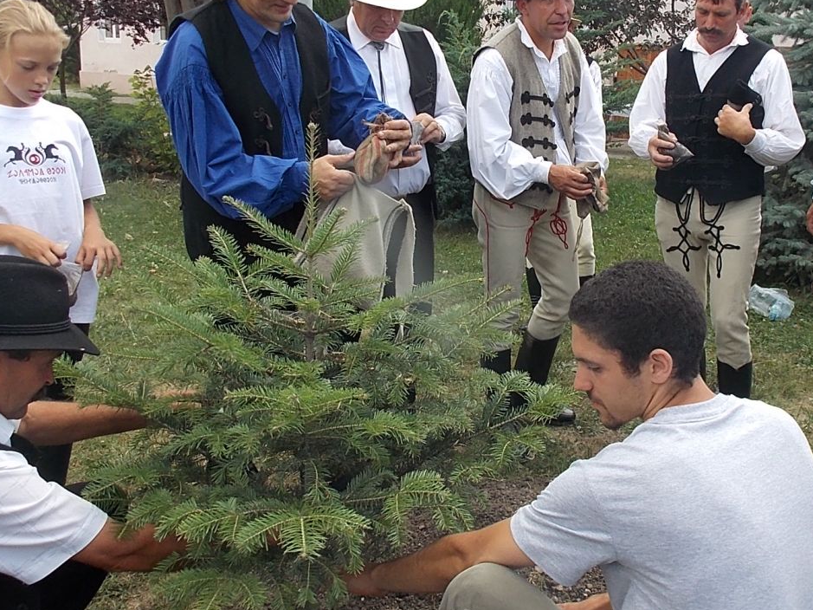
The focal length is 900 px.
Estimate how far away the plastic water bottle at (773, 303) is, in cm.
669.1
